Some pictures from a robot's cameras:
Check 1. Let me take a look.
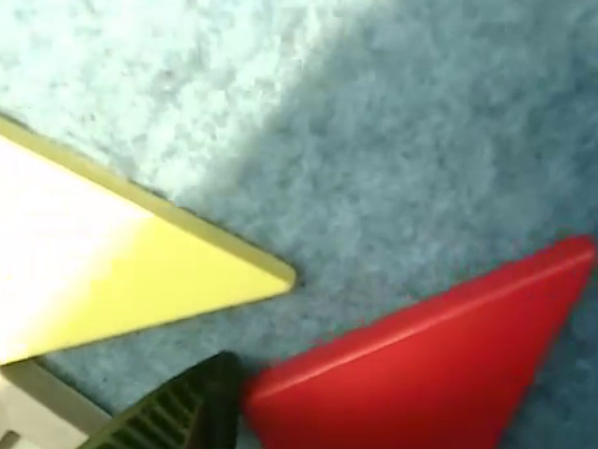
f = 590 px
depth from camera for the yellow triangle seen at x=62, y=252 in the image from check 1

approx. 10 cm

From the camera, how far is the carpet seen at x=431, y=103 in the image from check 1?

approx. 10 cm

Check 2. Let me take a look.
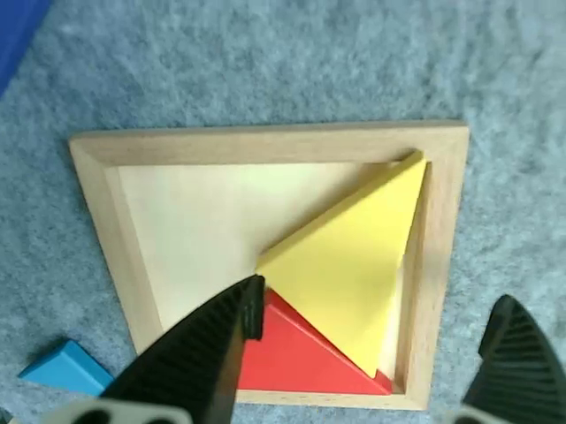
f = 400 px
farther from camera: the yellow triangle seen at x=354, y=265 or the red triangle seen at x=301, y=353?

the red triangle

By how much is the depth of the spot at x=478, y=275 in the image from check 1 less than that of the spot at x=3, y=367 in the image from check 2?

9 cm

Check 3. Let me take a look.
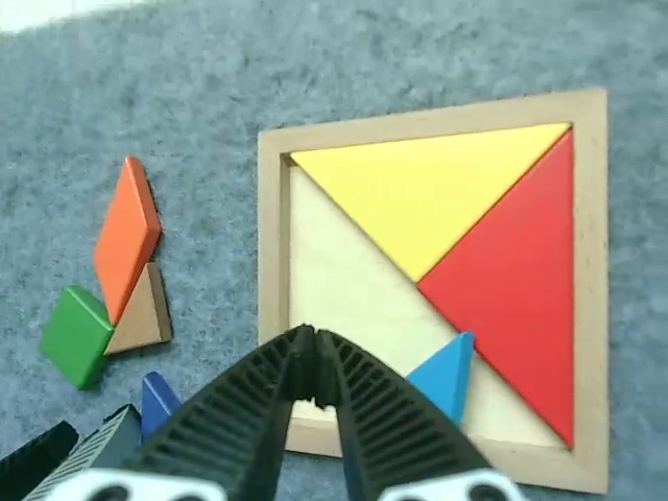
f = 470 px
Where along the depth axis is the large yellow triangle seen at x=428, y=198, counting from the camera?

approx. 16 cm

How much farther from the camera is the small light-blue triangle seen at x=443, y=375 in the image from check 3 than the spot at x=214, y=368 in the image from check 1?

5 cm

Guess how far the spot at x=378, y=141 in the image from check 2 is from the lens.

approx. 12 cm

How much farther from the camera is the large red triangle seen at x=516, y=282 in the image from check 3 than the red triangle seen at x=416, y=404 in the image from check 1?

5 cm

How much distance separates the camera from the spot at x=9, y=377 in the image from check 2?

approx. 20 cm

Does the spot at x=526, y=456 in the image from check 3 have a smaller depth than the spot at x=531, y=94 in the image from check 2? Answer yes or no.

no

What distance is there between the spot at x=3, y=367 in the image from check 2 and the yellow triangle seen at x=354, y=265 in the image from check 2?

approx. 18 cm

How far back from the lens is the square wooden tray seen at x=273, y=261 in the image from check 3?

approx. 18 cm

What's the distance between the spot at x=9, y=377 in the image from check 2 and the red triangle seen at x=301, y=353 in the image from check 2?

approx. 15 cm

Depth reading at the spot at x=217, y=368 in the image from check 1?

approx. 11 cm

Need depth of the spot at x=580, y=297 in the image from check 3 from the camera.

approx. 14 cm

